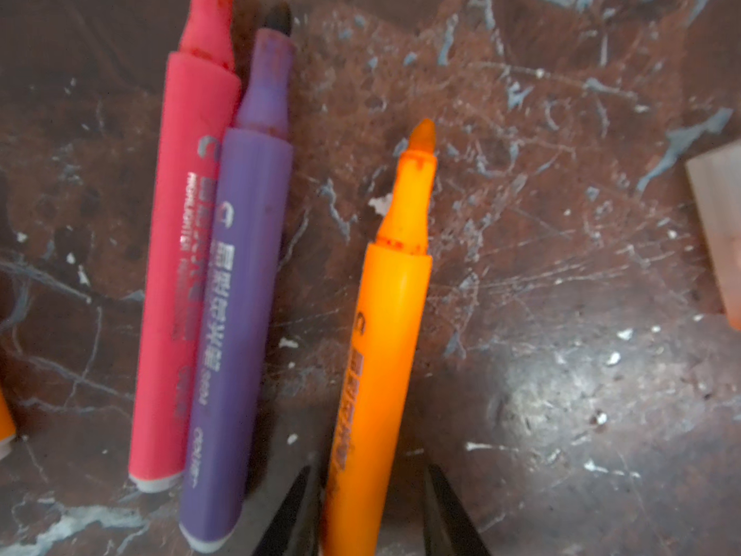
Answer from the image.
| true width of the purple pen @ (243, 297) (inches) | 0.6 |
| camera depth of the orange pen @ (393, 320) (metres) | 0.077 |
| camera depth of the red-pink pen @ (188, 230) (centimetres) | 8.1 |
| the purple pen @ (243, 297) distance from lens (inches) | 3.2 |
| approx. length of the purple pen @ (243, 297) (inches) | 4.6 |
